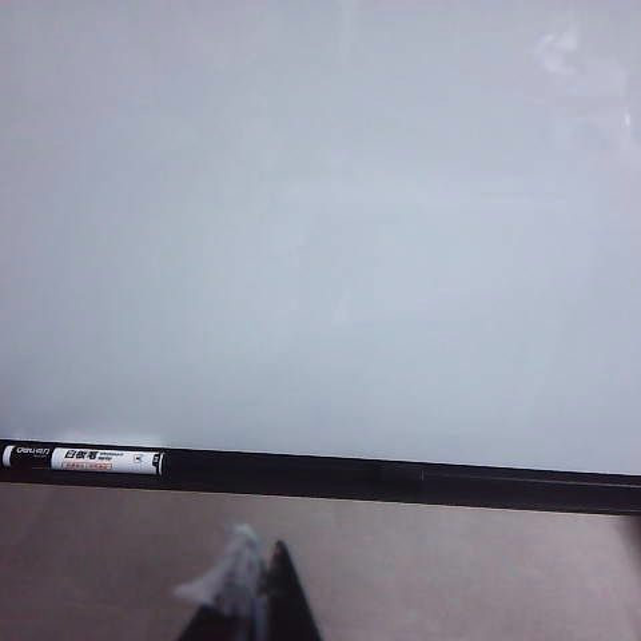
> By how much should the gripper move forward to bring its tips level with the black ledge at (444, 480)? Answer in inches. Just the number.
10.9
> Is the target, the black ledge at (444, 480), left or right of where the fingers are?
right
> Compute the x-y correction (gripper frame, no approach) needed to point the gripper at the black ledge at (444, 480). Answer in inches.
right: 3.9 and down: 9.7
